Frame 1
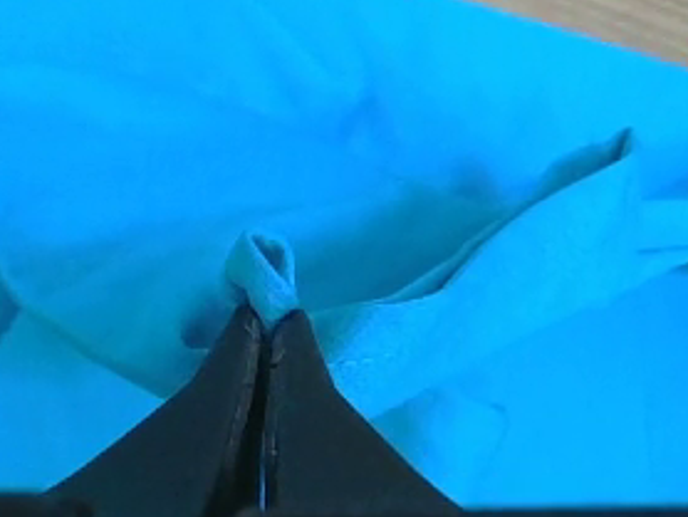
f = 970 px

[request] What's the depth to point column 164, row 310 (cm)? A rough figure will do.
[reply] 23 centimetres
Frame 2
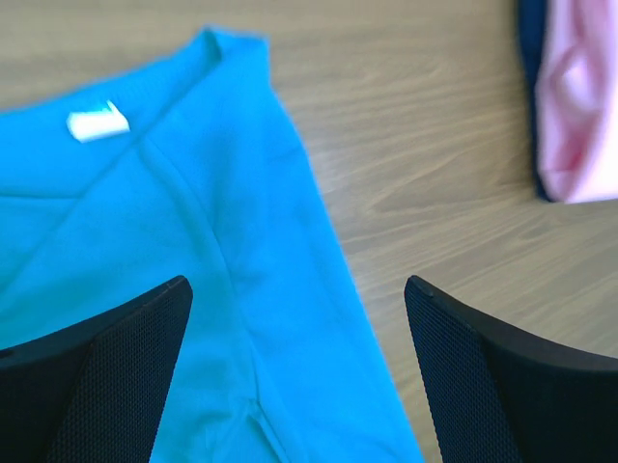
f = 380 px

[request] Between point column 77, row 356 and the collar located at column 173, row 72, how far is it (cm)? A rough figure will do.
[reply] 18 centimetres
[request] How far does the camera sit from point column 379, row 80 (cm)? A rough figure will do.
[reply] 28 centimetres
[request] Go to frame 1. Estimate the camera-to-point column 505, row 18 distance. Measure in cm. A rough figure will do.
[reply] 31 centimetres
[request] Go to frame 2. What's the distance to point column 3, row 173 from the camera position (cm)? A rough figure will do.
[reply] 19 centimetres
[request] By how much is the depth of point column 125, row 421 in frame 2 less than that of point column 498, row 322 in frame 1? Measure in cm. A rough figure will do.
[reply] 11 centimetres
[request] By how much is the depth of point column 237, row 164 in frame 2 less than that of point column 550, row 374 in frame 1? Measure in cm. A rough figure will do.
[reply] 9 centimetres
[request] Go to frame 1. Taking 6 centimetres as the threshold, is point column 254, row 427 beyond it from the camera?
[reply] Yes
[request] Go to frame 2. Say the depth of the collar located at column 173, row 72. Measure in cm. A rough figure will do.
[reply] 22 centimetres
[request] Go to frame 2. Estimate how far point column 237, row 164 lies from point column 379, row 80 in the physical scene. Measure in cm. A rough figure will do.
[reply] 13 centimetres
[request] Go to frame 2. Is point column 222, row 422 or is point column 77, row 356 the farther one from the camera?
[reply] Point column 222, row 422
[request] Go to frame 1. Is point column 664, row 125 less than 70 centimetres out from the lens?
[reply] Yes
